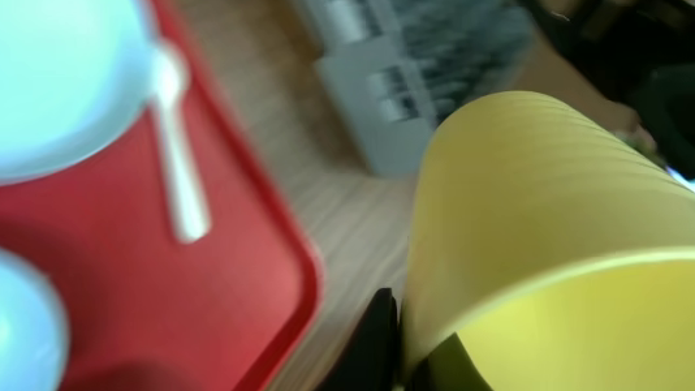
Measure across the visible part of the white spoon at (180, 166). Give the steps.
Physical span ≈ 15.6 cm
Edges: (162, 41), (192, 242)
Span in the image = sqrt((192 - 162)^2 + (242 - 41)^2) = 203 px
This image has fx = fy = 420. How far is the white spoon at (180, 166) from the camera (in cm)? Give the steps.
Distance = focal length * physical span / span in the image = 420 * 15.6 / 203 = 32.3 cm
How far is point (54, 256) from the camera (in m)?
0.256
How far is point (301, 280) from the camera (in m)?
0.401
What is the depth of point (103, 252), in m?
0.276
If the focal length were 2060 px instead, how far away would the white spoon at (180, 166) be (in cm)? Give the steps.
Distance = focal length * physical span / span in the image = 2060 * 15.6 / 203 = 158.3 cm
